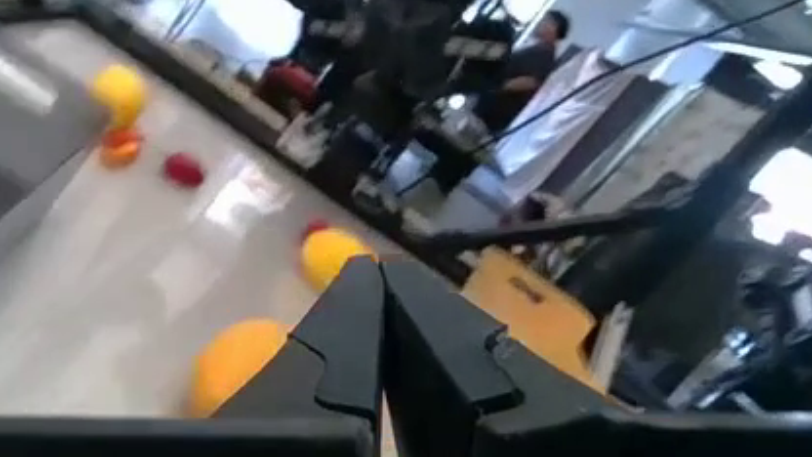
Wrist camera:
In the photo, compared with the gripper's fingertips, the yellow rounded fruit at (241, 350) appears lower.
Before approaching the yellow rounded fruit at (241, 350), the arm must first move 0.049 m left and 0.140 m down.
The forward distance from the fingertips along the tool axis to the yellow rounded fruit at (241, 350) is 0.184 m.
